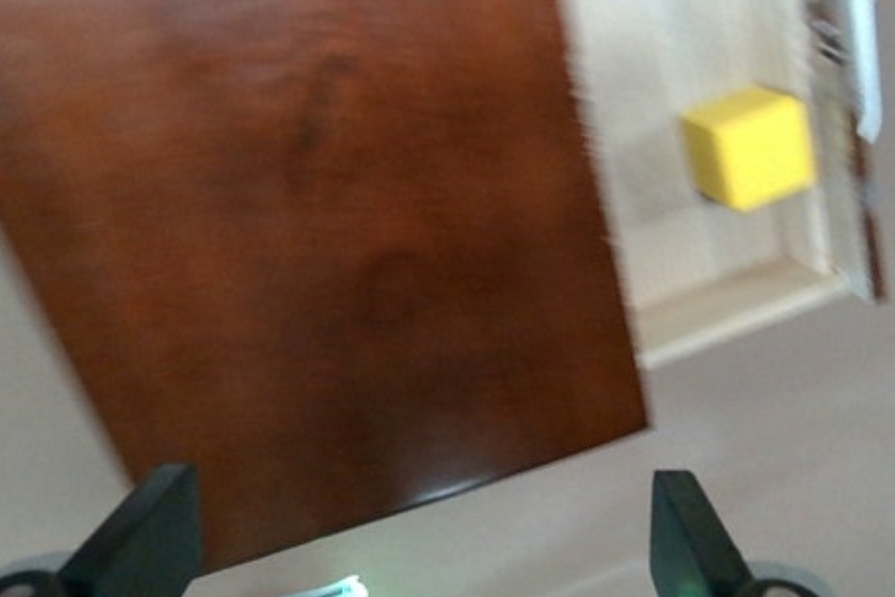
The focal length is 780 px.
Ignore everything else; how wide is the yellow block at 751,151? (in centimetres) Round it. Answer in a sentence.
To grasp the yellow block at 751,151, the gripper must open about 7 cm.
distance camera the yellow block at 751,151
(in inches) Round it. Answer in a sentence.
Measured from the camera, the yellow block at 751,151 is 18 in away.
